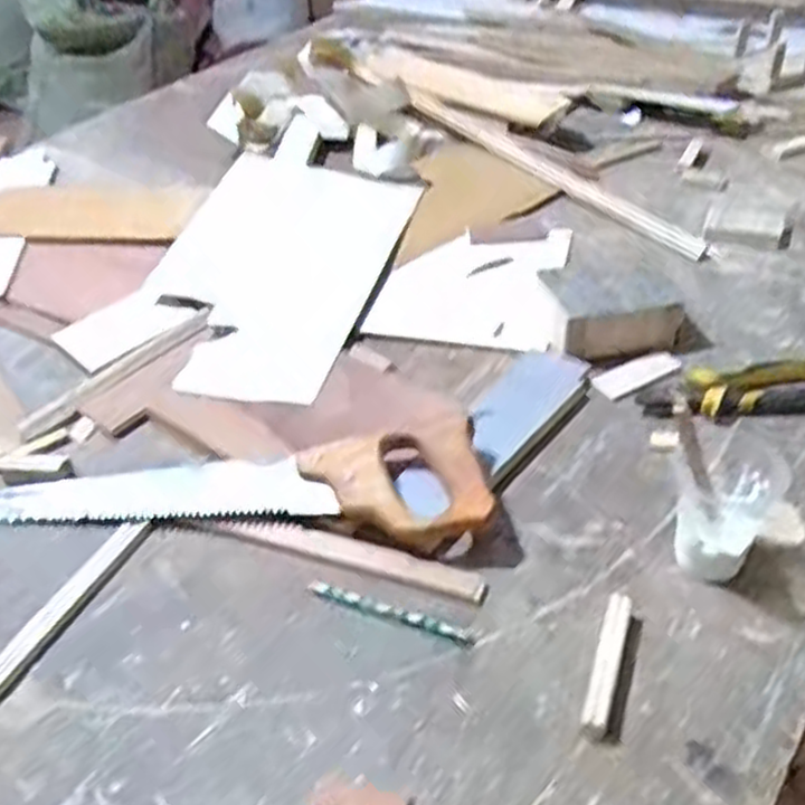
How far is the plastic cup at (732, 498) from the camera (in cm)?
60.3
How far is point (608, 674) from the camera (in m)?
0.543
